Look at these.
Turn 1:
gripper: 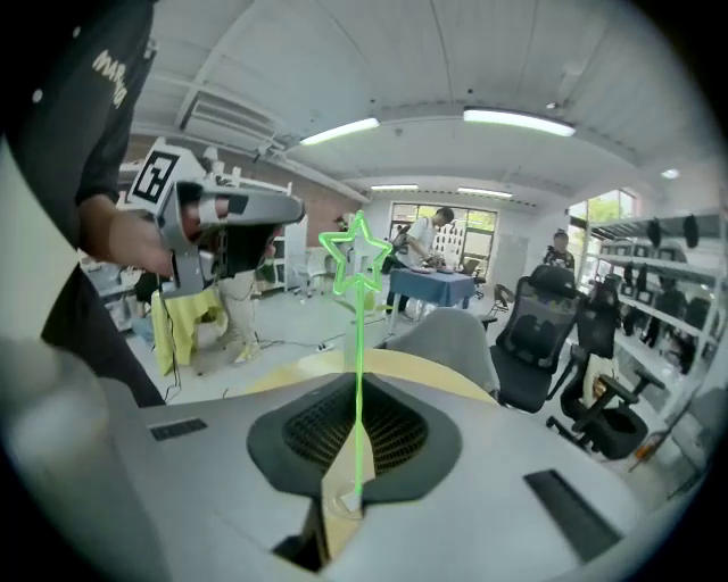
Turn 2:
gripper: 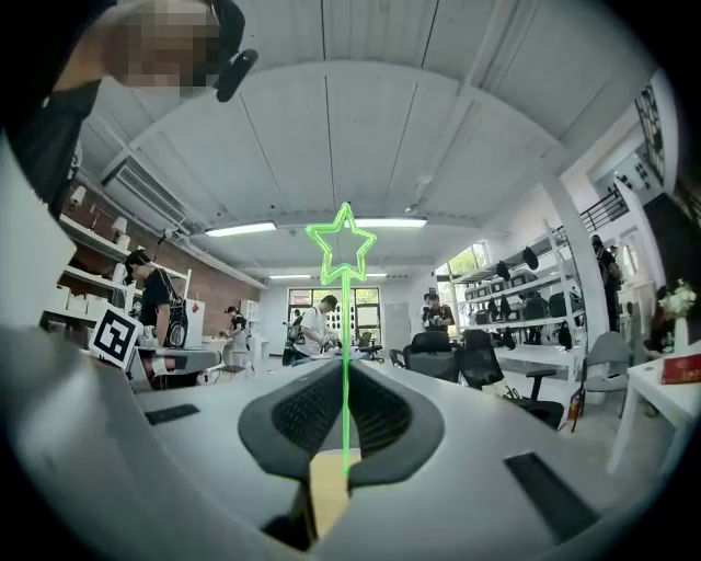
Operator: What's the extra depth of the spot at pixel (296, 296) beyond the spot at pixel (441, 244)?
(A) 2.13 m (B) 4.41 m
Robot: (A) 2.13 m
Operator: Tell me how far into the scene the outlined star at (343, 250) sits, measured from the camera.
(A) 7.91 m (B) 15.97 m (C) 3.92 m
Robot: (C) 3.92 m
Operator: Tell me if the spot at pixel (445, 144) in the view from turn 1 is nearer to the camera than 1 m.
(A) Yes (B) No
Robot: (B) No
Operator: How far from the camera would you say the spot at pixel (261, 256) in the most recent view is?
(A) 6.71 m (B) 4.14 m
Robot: (B) 4.14 m
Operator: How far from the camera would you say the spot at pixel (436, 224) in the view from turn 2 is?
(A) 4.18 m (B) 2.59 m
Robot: (B) 2.59 m
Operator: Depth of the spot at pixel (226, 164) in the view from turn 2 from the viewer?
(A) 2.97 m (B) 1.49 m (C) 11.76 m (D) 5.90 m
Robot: (B) 1.49 m
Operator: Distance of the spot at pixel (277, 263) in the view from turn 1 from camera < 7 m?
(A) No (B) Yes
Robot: (B) Yes
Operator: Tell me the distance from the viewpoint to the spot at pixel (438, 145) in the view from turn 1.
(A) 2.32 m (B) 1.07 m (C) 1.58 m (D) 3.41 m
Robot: (A) 2.32 m
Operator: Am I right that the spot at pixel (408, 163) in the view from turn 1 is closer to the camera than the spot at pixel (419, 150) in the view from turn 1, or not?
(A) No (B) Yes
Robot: (A) No
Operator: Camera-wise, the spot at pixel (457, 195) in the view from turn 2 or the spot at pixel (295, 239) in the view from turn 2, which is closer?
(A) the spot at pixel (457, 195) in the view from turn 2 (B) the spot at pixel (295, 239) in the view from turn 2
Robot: (A) the spot at pixel (457, 195) in the view from turn 2
